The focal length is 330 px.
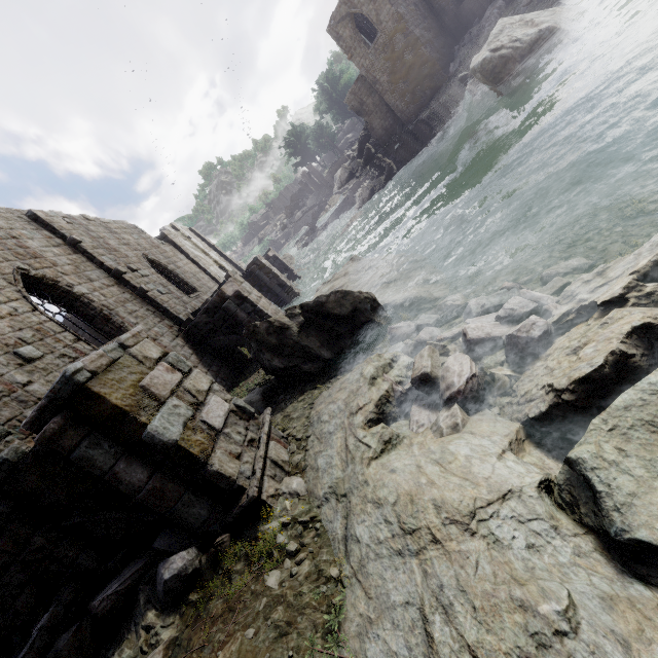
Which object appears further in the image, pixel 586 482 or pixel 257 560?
pixel 257 560

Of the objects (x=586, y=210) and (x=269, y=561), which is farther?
(x=586, y=210)

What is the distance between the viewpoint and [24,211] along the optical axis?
11984mm

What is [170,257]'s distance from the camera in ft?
65.0

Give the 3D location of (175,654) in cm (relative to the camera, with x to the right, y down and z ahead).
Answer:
(-173, 365, 370)

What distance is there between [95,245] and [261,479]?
12.8 m

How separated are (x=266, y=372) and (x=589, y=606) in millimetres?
9177

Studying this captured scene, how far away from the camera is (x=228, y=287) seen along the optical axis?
13.2 m

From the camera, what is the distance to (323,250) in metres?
31.2

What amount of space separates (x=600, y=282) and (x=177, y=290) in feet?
54.3

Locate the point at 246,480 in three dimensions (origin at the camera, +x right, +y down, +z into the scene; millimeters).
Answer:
(-1299, 2380, 5164)

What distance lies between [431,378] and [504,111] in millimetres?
17052

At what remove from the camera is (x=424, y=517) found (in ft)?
11.1

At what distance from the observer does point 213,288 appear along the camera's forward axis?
21.4 meters

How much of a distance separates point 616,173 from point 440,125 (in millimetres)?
22585

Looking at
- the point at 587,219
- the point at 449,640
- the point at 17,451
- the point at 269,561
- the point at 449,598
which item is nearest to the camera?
the point at 449,640

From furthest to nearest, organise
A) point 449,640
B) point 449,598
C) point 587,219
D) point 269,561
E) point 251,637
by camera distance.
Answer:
point 587,219 → point 269,561 → point 251,637 → point 449,598 → point 449,640

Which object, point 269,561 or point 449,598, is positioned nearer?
point 449,598

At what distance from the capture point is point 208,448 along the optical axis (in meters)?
5.00

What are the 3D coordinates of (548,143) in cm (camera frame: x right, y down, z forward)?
(801, -677, 1200)

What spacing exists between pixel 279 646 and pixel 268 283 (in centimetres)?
2051

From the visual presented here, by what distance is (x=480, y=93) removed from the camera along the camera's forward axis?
65.9 feet

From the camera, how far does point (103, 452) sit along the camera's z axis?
14.6 feet
